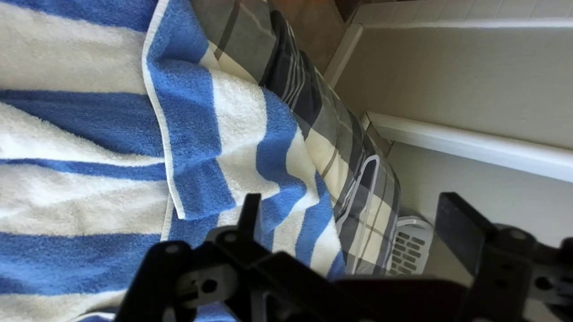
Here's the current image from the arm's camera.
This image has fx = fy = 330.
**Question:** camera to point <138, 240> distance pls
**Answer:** 38.1 centimeters or so.

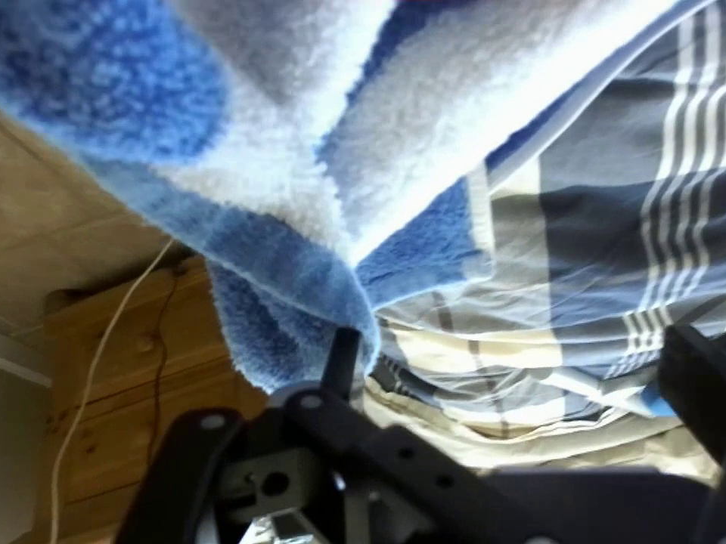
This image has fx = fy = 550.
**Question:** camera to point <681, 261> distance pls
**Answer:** 33.6 centimeters or so.

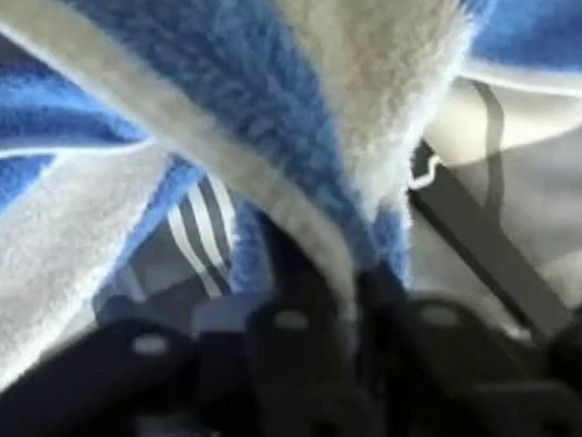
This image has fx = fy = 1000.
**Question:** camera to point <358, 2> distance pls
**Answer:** 18.5 centimeters or so.

